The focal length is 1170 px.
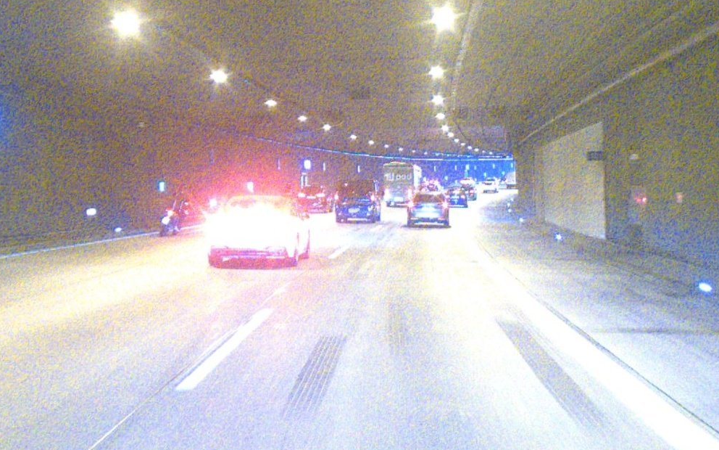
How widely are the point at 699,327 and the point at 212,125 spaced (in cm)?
4668

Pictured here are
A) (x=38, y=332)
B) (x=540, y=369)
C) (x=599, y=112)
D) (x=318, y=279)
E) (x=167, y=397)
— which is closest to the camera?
(x=167, y=397)

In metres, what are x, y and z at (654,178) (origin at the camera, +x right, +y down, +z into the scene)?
(6.67, -1.00, 26.23)

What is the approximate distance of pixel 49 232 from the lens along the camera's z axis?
3439cm

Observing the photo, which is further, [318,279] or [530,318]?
[318,279]

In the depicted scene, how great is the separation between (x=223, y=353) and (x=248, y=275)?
33.4ft

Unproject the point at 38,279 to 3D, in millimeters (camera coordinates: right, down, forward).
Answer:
(-5387, 874, 19928)

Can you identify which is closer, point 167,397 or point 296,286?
point 167,397

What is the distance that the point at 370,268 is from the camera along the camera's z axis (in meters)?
23.4

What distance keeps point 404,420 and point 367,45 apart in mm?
22960

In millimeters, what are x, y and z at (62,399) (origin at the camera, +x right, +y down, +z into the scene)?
(-2155, 1207, 8659)

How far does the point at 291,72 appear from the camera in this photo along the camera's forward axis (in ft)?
120

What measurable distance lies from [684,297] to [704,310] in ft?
6.30

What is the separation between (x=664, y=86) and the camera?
24.8m

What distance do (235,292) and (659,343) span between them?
772cm

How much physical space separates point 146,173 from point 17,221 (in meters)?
14.3

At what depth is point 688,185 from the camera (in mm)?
22799

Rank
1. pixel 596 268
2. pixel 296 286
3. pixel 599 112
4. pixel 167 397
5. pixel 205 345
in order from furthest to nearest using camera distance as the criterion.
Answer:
pixel 599 112 → pixel 596 268 → pixel 296 286 → pixel 205 345 → pixel 167 397

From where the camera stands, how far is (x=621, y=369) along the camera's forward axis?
10284 millimetres

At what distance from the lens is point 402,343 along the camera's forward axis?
1226cm

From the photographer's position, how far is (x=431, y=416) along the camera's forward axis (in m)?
8.11

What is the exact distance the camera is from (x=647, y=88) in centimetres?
2657
